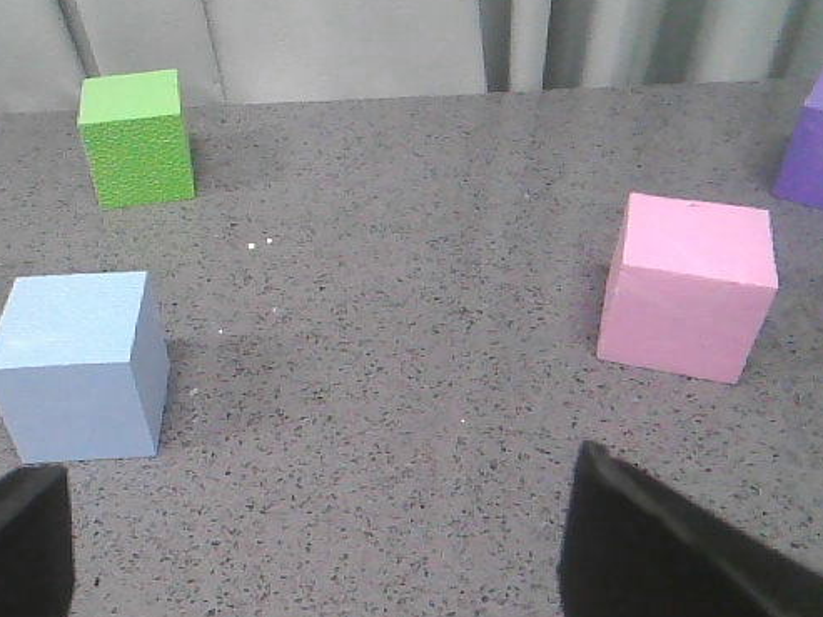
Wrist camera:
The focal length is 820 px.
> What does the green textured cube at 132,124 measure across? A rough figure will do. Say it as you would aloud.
Six centimetres
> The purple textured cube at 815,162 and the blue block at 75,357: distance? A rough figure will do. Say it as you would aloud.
Forty-two centimetres
